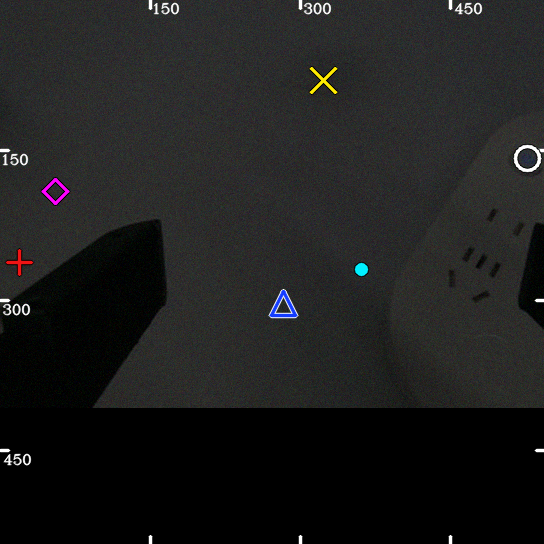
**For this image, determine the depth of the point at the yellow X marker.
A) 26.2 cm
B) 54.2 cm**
A) 26.2 cm

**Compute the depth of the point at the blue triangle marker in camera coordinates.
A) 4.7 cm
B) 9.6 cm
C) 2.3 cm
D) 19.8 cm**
D) 19.8 cm

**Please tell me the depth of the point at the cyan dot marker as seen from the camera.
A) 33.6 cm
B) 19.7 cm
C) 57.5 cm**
B) 19.7 cm

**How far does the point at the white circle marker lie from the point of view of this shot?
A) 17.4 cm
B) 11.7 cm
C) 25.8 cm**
A) 17.4 cm

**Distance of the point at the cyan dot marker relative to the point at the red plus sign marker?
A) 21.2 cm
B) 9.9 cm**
A) 21.2 cm

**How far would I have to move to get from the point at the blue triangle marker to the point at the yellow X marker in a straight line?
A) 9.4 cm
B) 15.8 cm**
B) 15.8 cm

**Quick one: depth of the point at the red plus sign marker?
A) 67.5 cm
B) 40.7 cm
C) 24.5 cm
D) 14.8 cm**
C) 24.5 cm

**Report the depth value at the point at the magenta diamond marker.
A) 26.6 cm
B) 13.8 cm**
A) 26.6 cm

